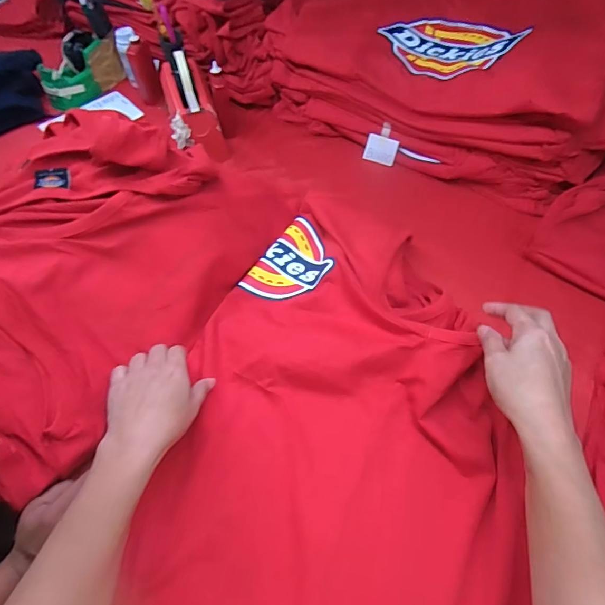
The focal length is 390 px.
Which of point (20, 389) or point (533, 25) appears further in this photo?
point (533, 25)

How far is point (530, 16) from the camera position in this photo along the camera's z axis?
1.921 feet

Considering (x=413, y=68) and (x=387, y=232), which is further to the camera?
(x=413, y=68)

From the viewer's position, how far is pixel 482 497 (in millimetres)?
397

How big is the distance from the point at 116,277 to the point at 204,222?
12.6 cm

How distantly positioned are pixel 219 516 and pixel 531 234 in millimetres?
551

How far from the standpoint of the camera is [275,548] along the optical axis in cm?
38.8

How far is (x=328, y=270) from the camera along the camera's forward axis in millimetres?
519

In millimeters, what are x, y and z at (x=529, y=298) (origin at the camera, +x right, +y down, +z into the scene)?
(306, -6, 531)

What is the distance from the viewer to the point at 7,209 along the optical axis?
1.550 feet

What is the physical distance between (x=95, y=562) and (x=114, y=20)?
948 millimetres

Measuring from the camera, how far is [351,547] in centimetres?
38.8

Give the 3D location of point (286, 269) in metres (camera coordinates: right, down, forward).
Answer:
(-0.023, -0.046, 0.556)

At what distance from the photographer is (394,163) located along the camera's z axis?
683mm

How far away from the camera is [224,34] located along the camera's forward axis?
67.4 cm

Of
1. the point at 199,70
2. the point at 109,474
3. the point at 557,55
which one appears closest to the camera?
the point at 109,474

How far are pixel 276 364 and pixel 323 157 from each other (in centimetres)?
40.3

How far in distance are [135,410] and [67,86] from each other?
0.714 metres

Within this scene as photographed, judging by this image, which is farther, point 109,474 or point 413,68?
point 413,68

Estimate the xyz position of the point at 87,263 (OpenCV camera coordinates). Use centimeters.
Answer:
(-25.4, -4.6, 46.6)

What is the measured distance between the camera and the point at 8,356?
16.06 inches

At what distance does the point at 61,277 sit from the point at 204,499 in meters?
0.292

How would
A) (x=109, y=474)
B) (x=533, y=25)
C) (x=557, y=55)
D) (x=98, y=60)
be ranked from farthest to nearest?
(x=98, y=60) → (x=533, y=25) → (x=557, y=55) → (x=109, y=474)
